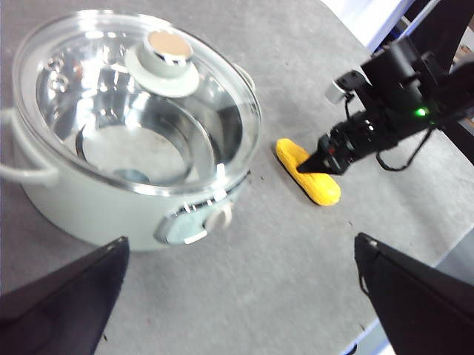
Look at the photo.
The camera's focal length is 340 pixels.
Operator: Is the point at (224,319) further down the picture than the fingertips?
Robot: Yes.
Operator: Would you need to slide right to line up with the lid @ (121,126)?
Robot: No.
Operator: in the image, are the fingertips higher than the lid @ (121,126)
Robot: No.
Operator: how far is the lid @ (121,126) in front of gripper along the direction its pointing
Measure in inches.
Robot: 12.2 inches.
